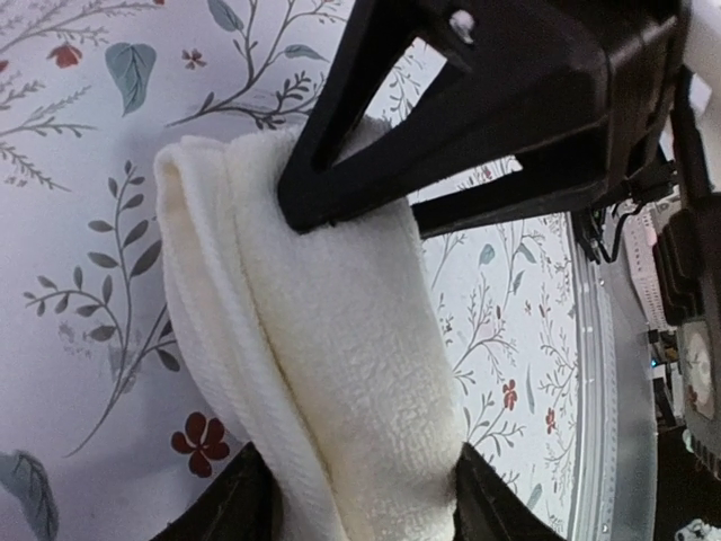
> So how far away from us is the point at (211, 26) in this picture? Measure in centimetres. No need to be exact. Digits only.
13
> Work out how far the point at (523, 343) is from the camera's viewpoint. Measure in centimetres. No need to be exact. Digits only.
22
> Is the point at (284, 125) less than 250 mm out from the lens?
yes
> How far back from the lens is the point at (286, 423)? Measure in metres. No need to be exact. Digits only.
0.08
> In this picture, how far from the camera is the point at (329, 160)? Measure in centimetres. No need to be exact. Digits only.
10
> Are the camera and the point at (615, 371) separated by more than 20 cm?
yes
